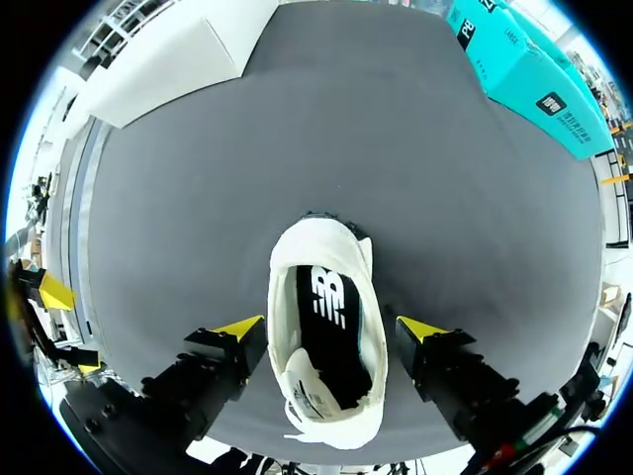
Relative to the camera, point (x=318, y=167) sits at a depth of 0.218 m.
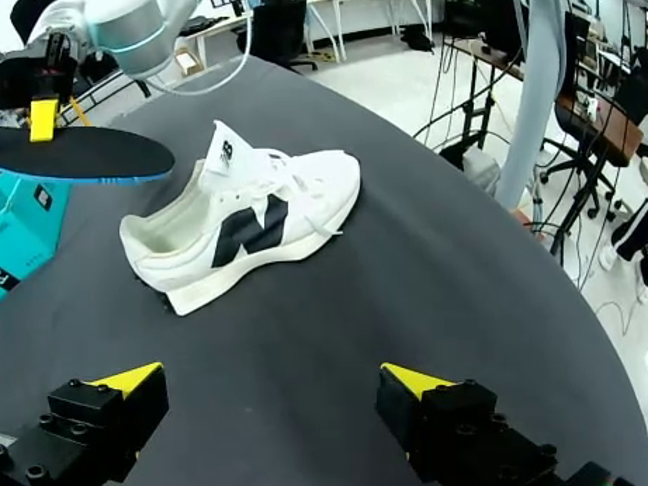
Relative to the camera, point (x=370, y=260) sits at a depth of 0.325 m.
